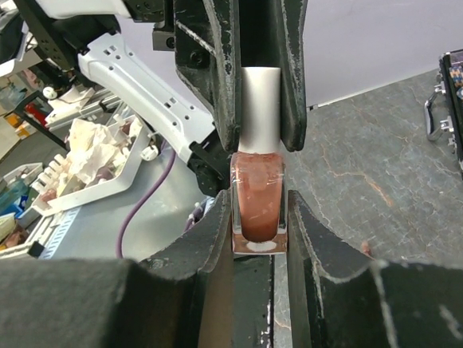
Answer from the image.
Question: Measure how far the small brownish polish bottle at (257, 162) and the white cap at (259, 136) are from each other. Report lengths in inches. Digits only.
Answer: 0.4

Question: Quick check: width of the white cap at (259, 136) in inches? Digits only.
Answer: 0.5

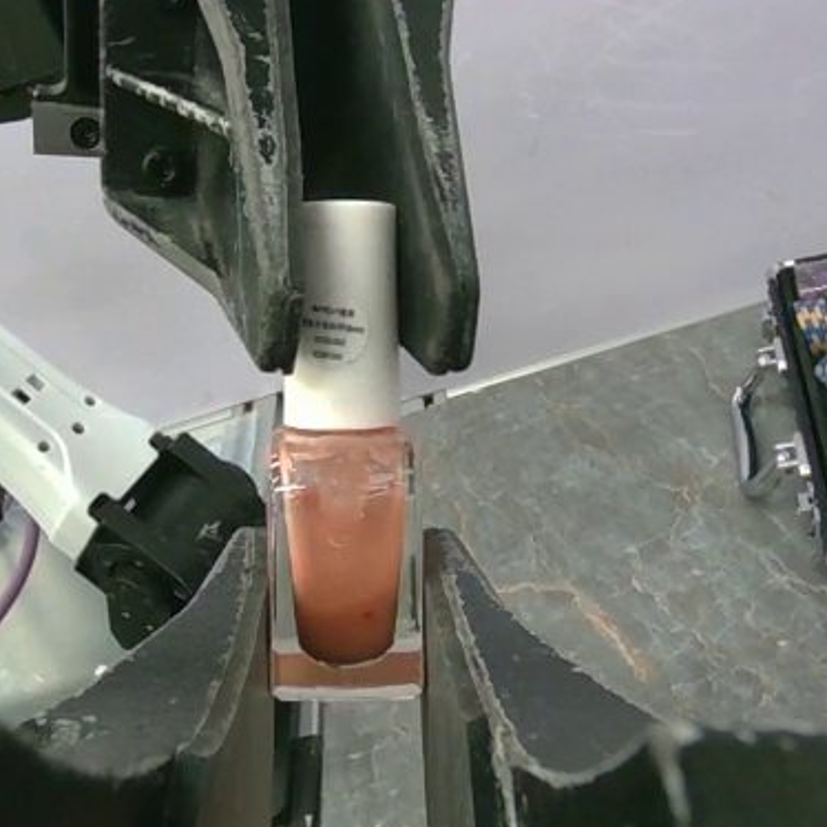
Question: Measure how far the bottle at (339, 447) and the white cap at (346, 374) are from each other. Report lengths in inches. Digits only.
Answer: 0.4

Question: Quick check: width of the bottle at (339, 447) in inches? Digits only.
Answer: 0.6

